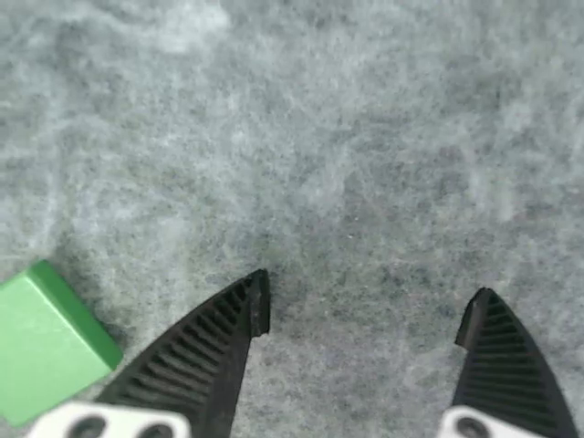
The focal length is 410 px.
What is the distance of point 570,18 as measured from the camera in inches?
4.39

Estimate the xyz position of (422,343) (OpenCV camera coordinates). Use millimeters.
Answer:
(39, 39, 131)

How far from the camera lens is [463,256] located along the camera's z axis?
0.125 m

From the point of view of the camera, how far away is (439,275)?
126mm

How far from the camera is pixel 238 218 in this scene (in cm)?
11.8

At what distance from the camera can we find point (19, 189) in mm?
112

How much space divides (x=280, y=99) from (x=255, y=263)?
0.154ft

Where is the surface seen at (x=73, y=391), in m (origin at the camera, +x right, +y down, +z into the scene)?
(-0.064, 0.049, 0.116)

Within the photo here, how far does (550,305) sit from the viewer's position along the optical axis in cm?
13.0

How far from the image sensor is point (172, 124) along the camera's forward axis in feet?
0.365

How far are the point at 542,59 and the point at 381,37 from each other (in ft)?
0.149

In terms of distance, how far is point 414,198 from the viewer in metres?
0.120

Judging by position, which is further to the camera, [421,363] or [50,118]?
[421,363]

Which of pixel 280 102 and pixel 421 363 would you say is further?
pixel 421 363

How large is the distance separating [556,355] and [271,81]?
12.5 centimetres

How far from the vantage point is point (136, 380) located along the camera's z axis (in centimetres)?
8.1

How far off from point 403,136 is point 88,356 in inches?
4.20

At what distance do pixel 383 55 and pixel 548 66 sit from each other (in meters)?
0.046

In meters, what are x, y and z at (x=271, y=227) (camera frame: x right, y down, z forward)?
(-0.009, 0.002, 0.119)
